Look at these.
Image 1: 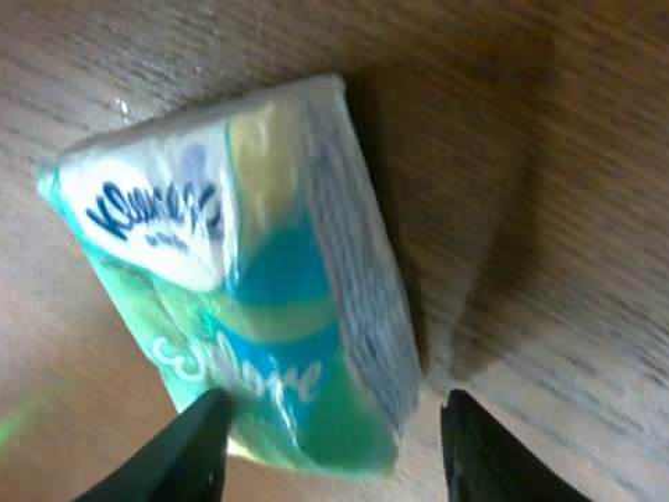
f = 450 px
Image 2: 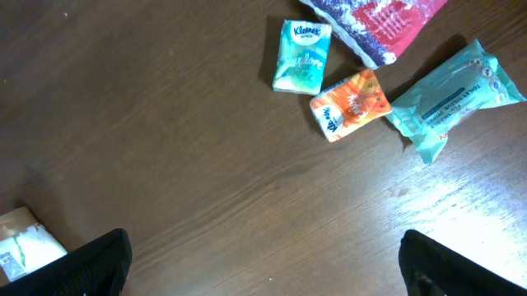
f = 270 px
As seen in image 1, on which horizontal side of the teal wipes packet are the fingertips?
right

